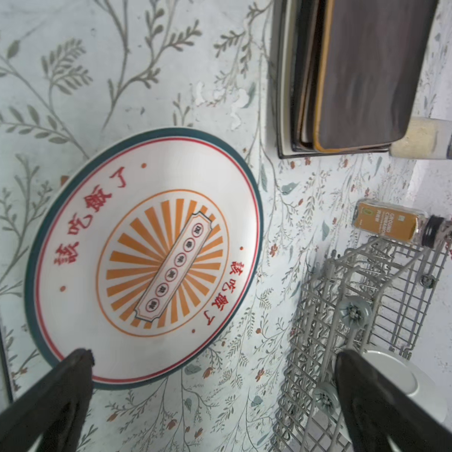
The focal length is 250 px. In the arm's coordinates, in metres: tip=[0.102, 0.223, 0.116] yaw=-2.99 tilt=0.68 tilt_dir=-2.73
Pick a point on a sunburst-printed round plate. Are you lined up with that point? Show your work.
Sunburst-printed round plate: pixel (142, 258)
Where the gripper would land if lowered vertically: (121, 264)
Gap right in the picture: about 0.014 m
Gap up in the picture: about 0.000 m
Picture right, in the arm's axes = (cos(yaw), sin(yaw)) = (cos(-2.99), sin(-2.99)) = (-0.989, -0.151)
Picture up, in the arm's axes = (-sin(yaw), cos(yaw)) = (0.151, -0.989)
Move = gap right * picture right + gap up * picture up = 0.014 * (-0.989, -0.151) + 0.000 * (0.151, -0.989) = (-0.014, -0.002) m
Goal = tip + move = (0.102, 0.223) + (-0.014, -0.002) = (0.088, 0.221) m
Length of the move = sqrt((-0.014)^2 + (-0.002)^2) = 0.014 m
Lined up (within 0.02 m)? 0.014 < 0.02, so yes
